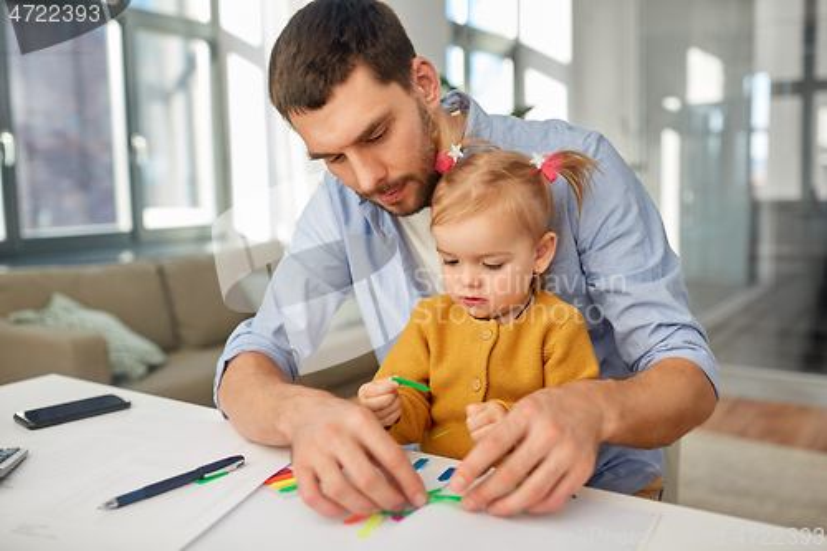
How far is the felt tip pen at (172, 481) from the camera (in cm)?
73.5
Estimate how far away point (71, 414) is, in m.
1.013
